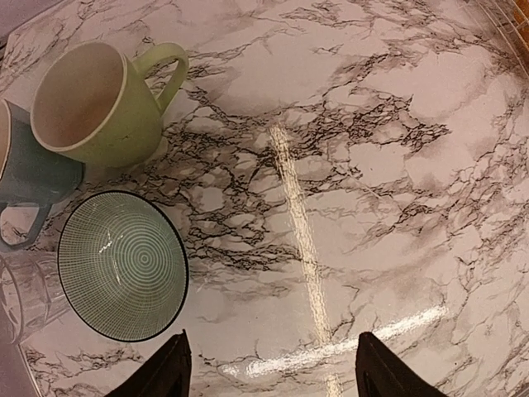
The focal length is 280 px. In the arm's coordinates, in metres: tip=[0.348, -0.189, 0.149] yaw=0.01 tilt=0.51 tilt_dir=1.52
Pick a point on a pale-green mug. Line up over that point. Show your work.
Pale-green mug: at (96, 112)
Going straight down, the gripper lands at: (267, 278)
Gap right in the picture: about -0.149 m
Gap up in the picture: about 0.145 m
Picture right, in the arm's axes = (cos(yaw), sin(yaw)) = (cos(0.01), sin(0.01)) = (1.000, 0.010)
Picture up, in the arm's axes = (-sin(yaw), cos(yaw)) = (-0.010, 1.000)
Move = gap right * picture right + gap up * picture up = -0.149 * (1.000, 0.010) + 0.145 * (-0.010, 1.000) = (-0.150, 0.144) m
Goal = tip + move = (0.348, -0.189) + (-0.150, 0.144) = (0.198, -0.045) m
Distance to move = sqrt((-0.150)^2 + 0.144^2) = 0.208 m
Lined up before moving (within 0.02 m)? 0.208 >= 0.02, so no
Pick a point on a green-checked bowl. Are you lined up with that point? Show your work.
Green-checked bowl: at (124, 272)
Going straight down, the gripper lands at: (267, 278)
Gap right in the picture: about -0.126 m
Gap up in the picture: about 0.005 m
Picture right, in the arm's axes = (cos(yaw), sin(yaw)) = (cos(0.01), sin(0.01)) = (1.000, 0.010)
Picture up, in the arm's axes = (-sin(yaw), cos(yaw)) = (-0.010, 1.000)
Move = gap right * picture right + gap up * picture up = -0.126 * (1.000, 0.010) + 0.005 * (-0.010, 1.000) = (-0.126, 0.004) m
Goal = tip + move = (0.348, -0.189) + (-0.126, 0.004) = (0.222, -0.185) m
Distance to move = sqrt((-0.126)^2 + 0.004^2) = 0.126 m
Lined up (within 0.02 m)? 0.126 >= 0.02, so no
